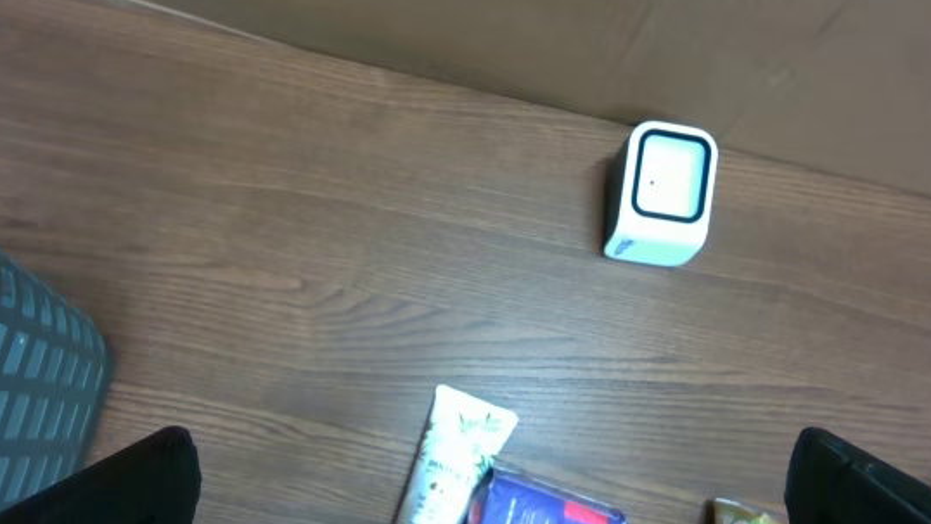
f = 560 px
For alignment with the grey plastic basket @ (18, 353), would you move the gripper left or right? left
What's the approach-axis offset to the grey plastic basket from the fingertips? Use millimeters. A rough figure will do. Leave out the unit. 201
